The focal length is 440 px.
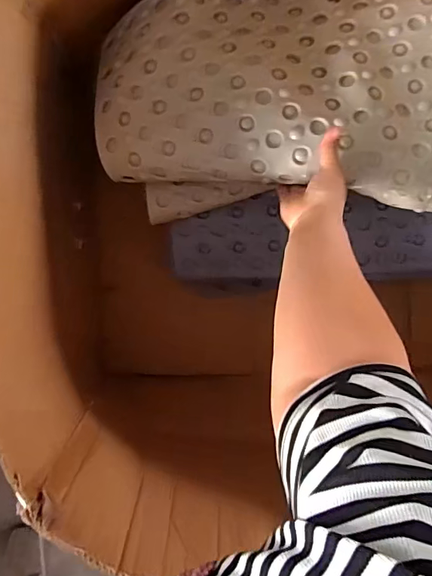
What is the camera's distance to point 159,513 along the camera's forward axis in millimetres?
610

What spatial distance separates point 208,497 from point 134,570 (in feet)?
0.557

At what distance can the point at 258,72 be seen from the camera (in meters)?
0.584

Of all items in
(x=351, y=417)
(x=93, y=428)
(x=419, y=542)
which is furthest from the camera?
(x=93, y=428)

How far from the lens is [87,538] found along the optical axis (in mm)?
514

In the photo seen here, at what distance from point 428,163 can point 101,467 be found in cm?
59.5

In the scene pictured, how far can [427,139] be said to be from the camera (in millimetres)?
562

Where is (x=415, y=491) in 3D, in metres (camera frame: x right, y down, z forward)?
(0.102, 0.103, 0.240)

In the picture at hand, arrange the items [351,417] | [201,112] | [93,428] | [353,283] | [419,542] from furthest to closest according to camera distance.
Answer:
1. [93,428]
2. [201,112]
3. [353,283]
4. [351,417]
5. [419,542]

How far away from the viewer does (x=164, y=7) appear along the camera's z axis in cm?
60.4

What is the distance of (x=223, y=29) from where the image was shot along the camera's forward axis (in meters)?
0.607

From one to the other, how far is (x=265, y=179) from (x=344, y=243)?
0.577ft

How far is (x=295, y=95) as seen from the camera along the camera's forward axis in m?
0.578

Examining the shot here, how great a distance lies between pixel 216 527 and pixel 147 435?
21.7 centimetres

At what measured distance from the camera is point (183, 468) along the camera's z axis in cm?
72.1

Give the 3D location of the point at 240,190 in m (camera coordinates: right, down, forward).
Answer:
(0.038, -0.154, 0.677)

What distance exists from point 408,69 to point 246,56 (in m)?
0.221

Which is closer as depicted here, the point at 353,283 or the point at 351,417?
the point at 351,417

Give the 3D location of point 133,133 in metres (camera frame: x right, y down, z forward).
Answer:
(-0.120, -0.226, 0.622)

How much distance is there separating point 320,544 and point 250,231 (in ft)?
1.814

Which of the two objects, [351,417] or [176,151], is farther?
[176,151]

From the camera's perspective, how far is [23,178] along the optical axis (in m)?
0.598
